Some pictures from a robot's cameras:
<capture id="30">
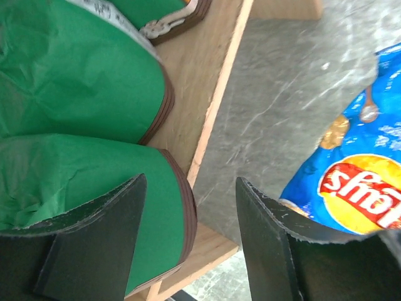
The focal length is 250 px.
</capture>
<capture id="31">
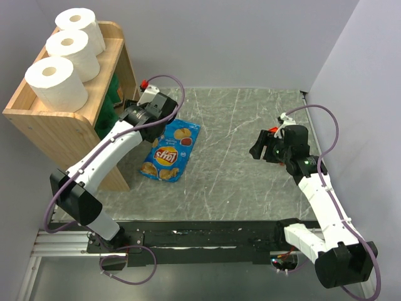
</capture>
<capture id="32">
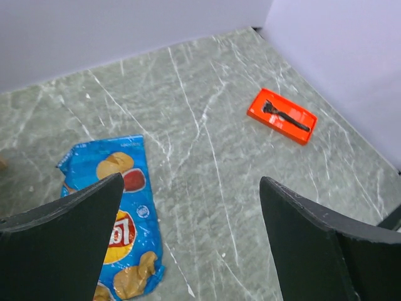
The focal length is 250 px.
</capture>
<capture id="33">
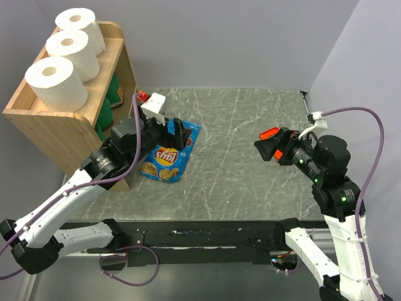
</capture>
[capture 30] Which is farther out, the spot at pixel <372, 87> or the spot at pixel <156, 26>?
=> spot at pixel <372, 87>
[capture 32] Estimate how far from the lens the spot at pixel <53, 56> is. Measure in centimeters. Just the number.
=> 58.3
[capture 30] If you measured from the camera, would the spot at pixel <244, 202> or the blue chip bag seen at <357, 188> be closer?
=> spot at pixel <244, 202>
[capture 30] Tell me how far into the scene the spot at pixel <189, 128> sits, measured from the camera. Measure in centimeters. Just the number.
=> 21.2
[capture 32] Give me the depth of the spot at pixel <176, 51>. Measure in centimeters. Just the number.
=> 73.7
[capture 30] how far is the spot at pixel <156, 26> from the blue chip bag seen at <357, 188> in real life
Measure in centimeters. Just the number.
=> 29.4
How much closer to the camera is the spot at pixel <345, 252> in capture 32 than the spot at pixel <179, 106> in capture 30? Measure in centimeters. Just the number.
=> 15.8
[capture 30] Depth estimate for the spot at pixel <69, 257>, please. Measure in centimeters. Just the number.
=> 6.4
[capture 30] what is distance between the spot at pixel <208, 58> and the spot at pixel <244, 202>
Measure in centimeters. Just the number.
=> 13.5
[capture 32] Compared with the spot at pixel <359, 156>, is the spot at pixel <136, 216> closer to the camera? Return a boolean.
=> True
